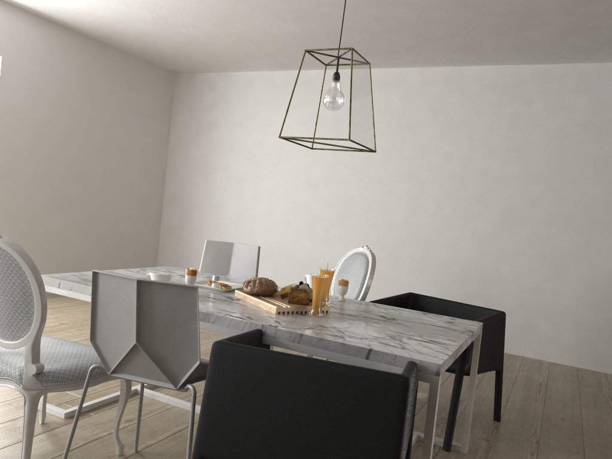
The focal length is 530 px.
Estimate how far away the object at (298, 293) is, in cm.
216.8
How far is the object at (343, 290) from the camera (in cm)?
252.7
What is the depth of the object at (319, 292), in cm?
207.7
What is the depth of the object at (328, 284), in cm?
233.7
